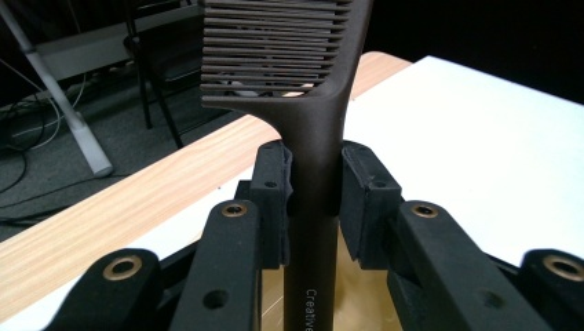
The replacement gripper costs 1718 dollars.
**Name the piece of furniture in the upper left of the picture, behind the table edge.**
A black chair

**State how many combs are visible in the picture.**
There is one comb.

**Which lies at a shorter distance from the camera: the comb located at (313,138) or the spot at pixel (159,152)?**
The comb located at (313,138)

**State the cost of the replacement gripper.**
The replacement gripper costs 1718 dollars.

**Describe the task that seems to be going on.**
A gripper is holding a dark comb upright by its handle above a table.

